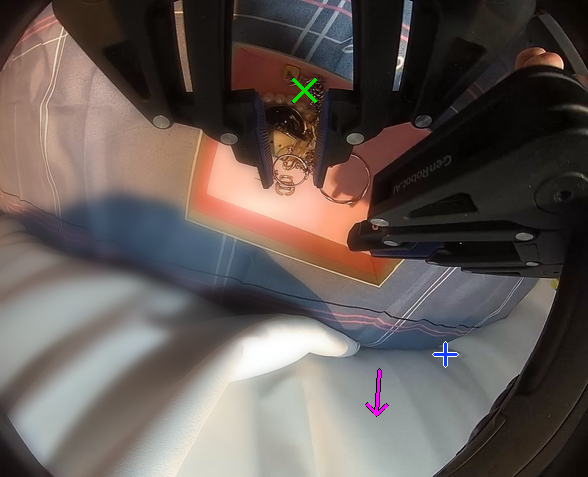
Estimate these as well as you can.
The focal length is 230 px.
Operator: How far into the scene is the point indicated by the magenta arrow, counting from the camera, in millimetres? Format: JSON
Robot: {"answer_mm": 235}
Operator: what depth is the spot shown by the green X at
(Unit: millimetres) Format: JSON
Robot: {"answer_mm": 155}
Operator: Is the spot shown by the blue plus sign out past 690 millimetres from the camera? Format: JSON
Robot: {"answer": false}
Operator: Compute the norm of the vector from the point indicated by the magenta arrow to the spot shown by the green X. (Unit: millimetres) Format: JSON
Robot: {"answer_mm": 393}
